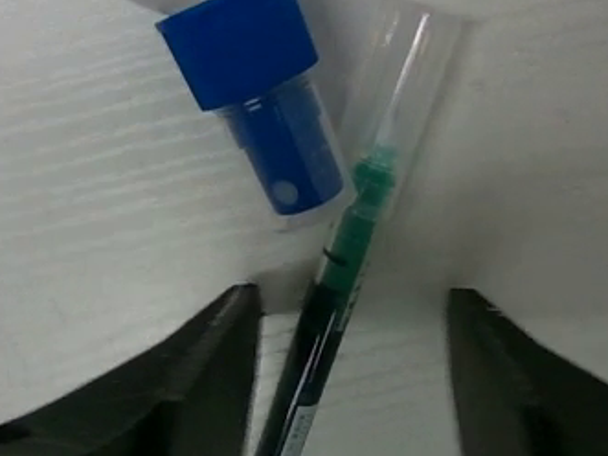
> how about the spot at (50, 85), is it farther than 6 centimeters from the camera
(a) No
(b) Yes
b
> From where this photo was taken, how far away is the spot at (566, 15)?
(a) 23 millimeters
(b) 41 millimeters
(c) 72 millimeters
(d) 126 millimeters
d
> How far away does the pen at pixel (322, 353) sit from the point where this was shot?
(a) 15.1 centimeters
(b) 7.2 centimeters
a
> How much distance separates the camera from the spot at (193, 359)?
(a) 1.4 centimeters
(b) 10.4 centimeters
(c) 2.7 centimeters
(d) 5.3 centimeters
b
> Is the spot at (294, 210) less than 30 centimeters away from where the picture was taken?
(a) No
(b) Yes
b
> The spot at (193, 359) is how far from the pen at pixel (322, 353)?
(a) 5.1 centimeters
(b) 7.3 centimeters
a
